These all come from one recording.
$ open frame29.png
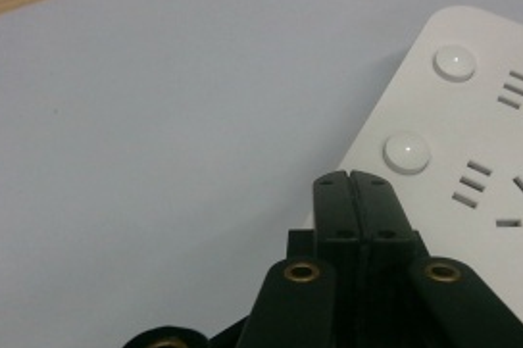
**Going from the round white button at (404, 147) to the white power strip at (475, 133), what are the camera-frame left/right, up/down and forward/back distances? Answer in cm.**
right: 2.4 cm, then up: 0.5 cm, then forward: 0.4 cm

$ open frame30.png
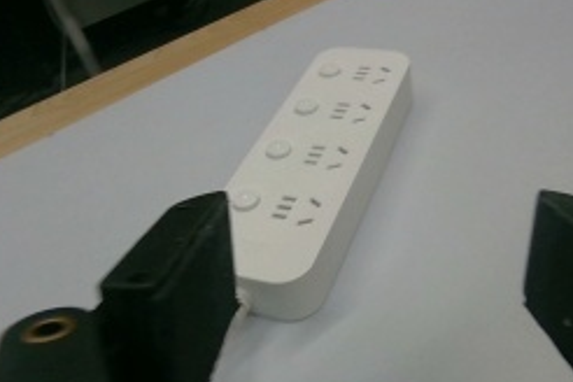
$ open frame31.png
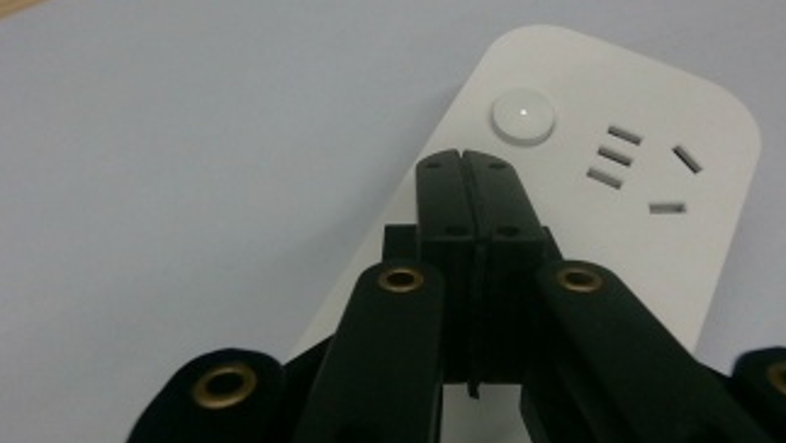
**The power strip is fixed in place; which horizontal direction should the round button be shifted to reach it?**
right

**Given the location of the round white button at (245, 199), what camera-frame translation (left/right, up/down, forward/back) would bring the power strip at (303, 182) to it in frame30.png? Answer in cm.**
left: 3.0 cm, then down: 0.9 cm, then back: 0.6 cm

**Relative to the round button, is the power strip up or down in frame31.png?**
down

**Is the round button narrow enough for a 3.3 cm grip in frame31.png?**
yes

